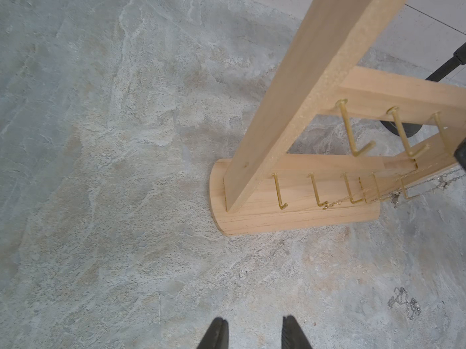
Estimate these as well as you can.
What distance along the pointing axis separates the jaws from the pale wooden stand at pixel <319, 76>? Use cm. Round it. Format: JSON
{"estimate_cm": 4}
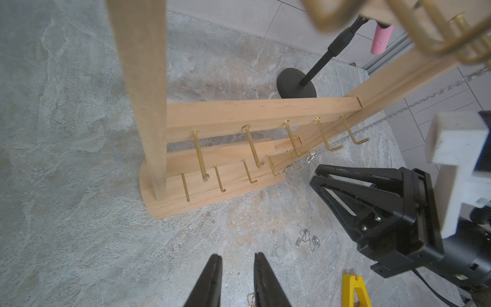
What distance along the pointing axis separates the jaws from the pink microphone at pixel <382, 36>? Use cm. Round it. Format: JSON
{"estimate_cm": 28}
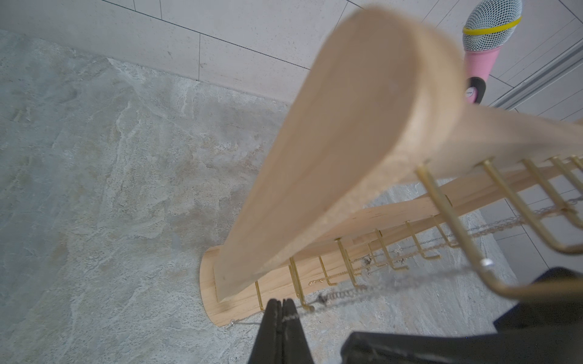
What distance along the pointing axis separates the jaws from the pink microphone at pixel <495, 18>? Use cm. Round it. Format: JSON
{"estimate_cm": 23}
